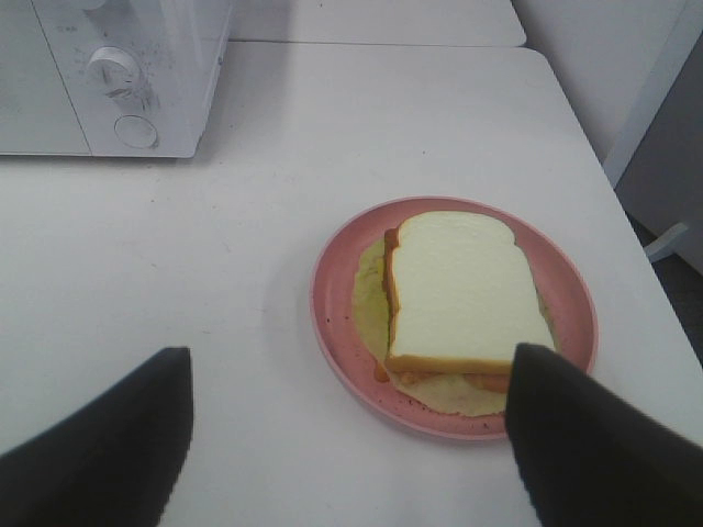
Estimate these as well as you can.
Query: I need to know if the sandwich at column 462, row 291 is closer than 20 centimeters to the camera.
Result: nope
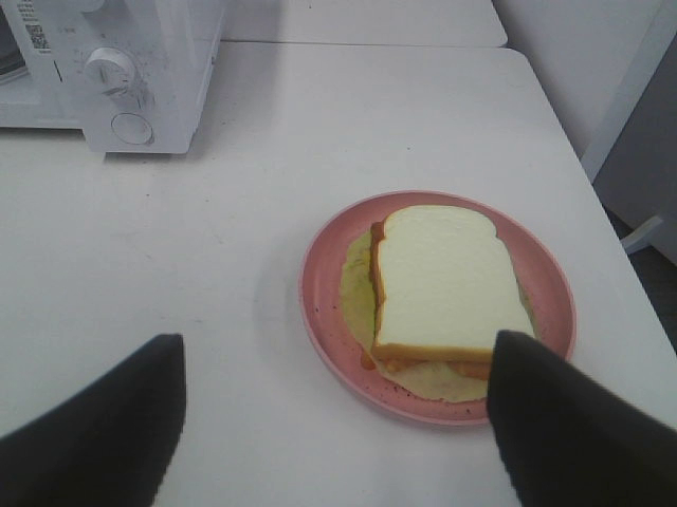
Query: I need to know if point column 139, row 268 is closer than 70 centimeters to the camera.
Result: yep
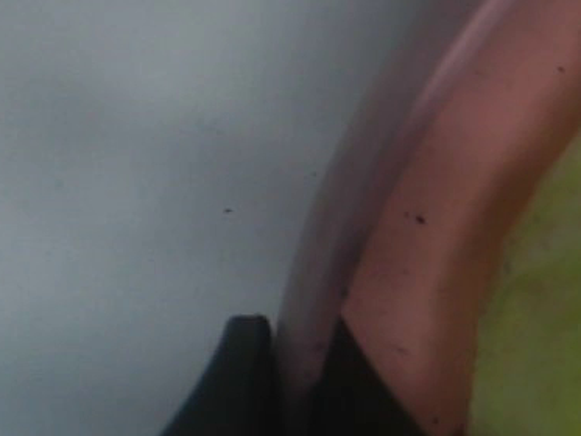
Query: I need to know if point column 533, row 369 is closer than 9 centimeters to the camera.
Result: nope
